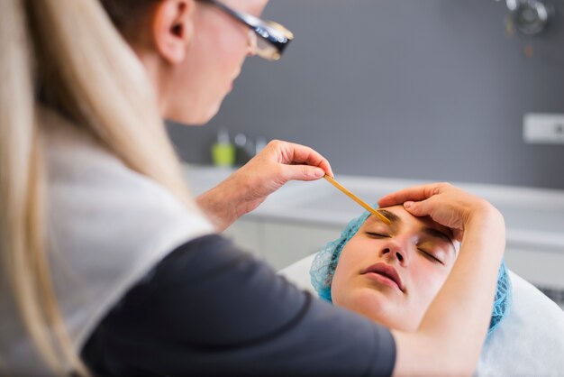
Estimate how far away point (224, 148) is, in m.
3.283
